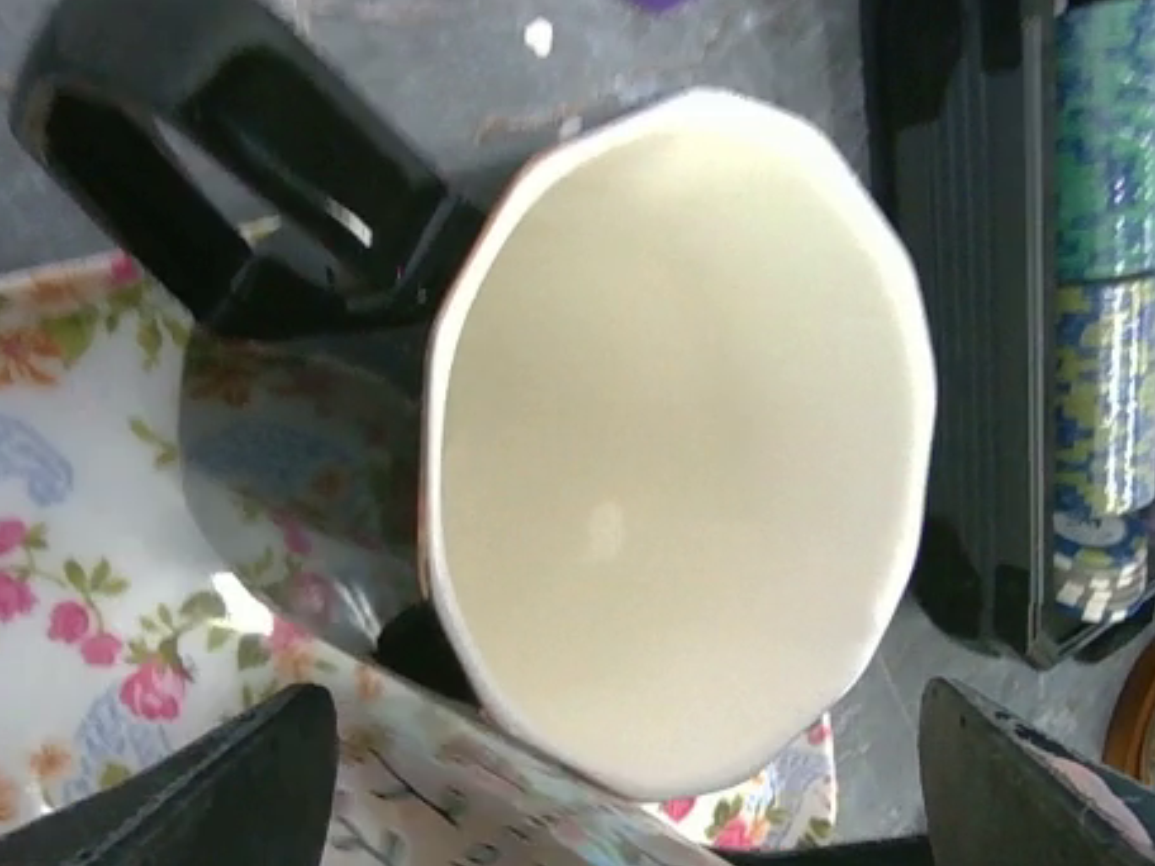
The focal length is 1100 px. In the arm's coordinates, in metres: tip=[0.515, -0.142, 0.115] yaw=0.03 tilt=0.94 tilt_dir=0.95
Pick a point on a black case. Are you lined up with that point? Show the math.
Black case: at (963, 125)
Going straight down, the gripper lands at: (620, 702)
Error right in the image ≈ 0.171 m
Error up in the image ≈ 0.106 m
Image right, in the arm's axes = (cos(yaw), sin(yaw)) = (cos(0.03), sin(0.03)) = (1.000, 0.030)
Image up, in the arm's axes = (-sin(yaw), cos(yaw)) = (-0.030, 1.000)
Move = error right × image right + error up × image up = 0.171 × (1.000, 0.030) + 0.106 × (-0.030, 1.000) = (0.168, 0.111) m
New position = tip + move = (0.515, -0.142) + (0.168, 0.111) = (0.683, -0.031) m
Distance to move = √(0.168² + 0.111²) = 0.201 m
Lined up (within 0.02 m)? 0.201 ≥ 0.02, so no
